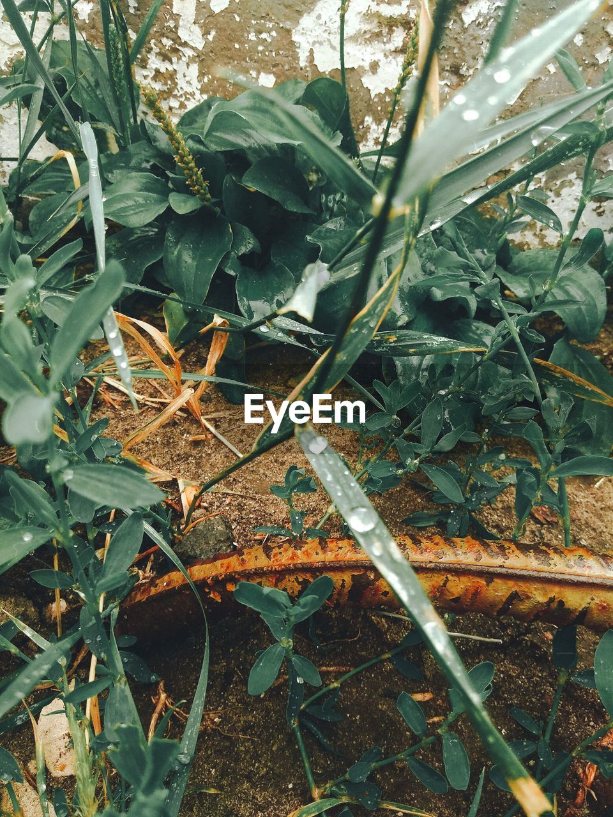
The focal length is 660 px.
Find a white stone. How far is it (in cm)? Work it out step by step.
Position in the image: (56, 740)
Edges: (51, 702), (63, 776)
Size in the image = sqrt((63 - 51)^2 + (776 - 702)^2) = 75 px
True size ≈ 4.1 cm
Distance = focal length * true size / size in the image = 660 * 4.1 / 75 = 36.1 cm
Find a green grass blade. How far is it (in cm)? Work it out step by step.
Position in the image: (101, 256)
Edges: (86, 122), (135, 406)
Size in the image = sqrt((135 - 86)^2 + (406 - 122)^2) = 288 px
True size ≈ 13.9 cm
Distance = focal length * true size / size in the image = 660 * 13.9 / 288 = 31.9 cm
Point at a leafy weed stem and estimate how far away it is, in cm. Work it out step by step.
Position in the image: (499, 306)
Edges: (454, 230), (542, 401)
Size in the image = sqrt((542 - 454)^2 + (401 - 230)^2) = 192 px
True size ≈ 12.1 cm
Distance = focal length * true size / size in the image = 660 * 12.1 / 192 = 41.6 cm
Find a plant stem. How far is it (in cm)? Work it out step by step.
Position in the image: (574, 224)
Edges: (539, 306), (598, 145)
Size in the image = sqrt((598 - 539)^2 + (306 - 145)^2) = 171 px
True size ≈ 9.5 cm
Distance = focal length * true size / size in the image = 660 * 9.5 / 171 = 36.7 cm
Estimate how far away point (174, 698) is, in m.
0.362
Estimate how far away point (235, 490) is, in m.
0.455
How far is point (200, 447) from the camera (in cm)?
48.7
